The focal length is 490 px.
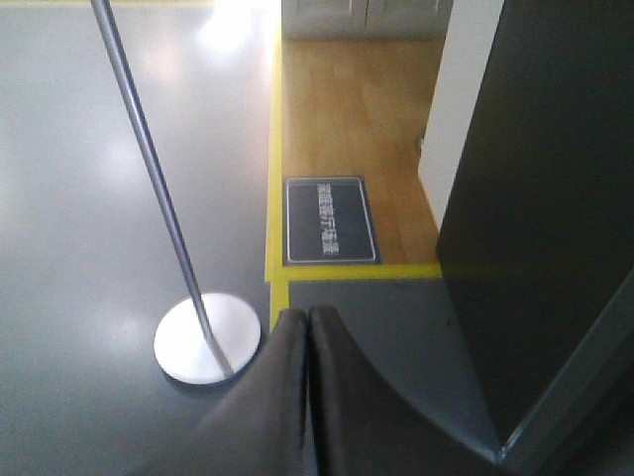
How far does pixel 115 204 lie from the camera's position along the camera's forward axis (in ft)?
5.368

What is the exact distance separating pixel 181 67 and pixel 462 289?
68.21 inches

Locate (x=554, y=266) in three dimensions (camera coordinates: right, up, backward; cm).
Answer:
(41.2, -7.5, -80.6)

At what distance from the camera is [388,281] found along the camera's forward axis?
1.400 meters

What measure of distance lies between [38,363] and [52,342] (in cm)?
6.0

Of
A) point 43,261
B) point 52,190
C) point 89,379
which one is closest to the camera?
point 89,379

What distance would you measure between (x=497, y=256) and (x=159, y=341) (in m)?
0.825

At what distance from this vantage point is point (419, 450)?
0.216ft

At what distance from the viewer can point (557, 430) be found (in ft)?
2.697

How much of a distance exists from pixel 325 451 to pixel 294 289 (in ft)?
4.355

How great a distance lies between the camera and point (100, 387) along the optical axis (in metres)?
1.184

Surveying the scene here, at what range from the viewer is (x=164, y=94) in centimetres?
216.0

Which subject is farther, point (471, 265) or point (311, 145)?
point (311, 145)

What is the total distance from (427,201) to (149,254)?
2.983 feet

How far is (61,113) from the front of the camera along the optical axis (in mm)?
2055

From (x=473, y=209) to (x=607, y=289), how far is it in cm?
49.4

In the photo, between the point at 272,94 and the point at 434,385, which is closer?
the point at 434,385

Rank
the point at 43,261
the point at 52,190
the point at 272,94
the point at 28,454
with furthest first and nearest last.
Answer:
the point at 272,94
the point at 52,190
the point at 43,261
the point at 28,454

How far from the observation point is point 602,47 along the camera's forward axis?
2.179 ft

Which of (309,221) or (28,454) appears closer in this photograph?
(28,454)

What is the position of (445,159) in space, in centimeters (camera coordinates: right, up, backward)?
(42.8, 18.5, -147.4)

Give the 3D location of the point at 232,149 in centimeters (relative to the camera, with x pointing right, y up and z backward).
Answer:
(-27.3, 27.2, -186.2)

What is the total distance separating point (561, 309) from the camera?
31.25 inches
